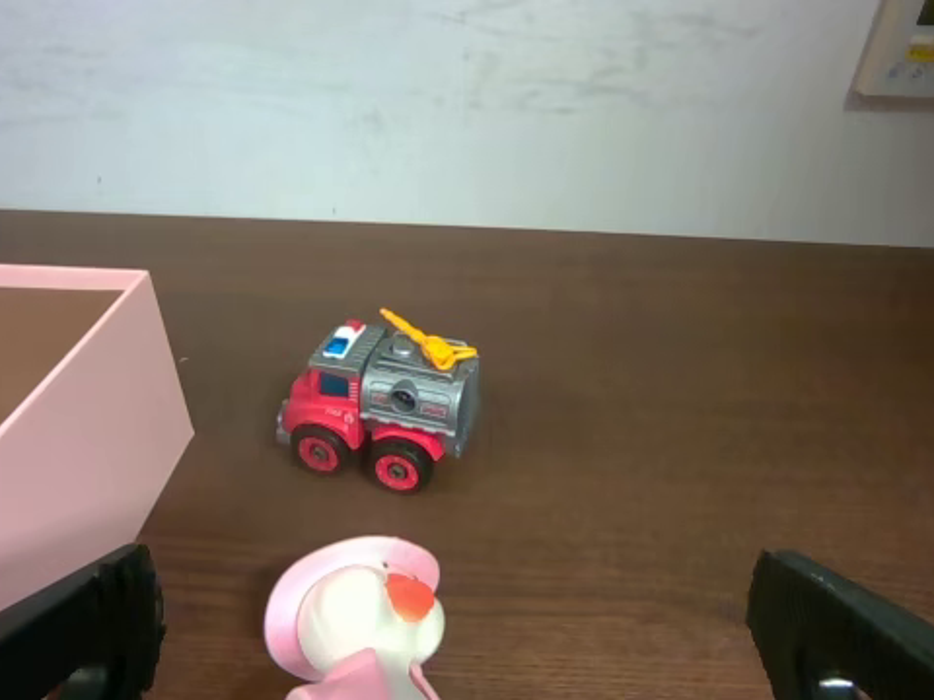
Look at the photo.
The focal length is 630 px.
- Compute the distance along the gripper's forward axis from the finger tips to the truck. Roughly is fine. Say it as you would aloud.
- Nineteen centimetres.
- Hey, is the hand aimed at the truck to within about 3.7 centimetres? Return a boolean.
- False
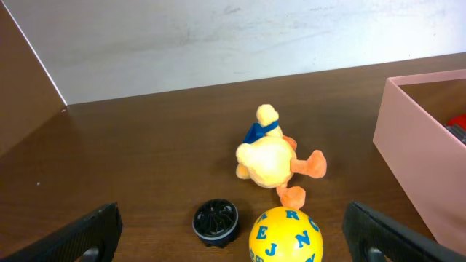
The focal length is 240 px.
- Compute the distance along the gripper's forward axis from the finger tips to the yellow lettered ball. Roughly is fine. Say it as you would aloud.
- Seven centimetres.
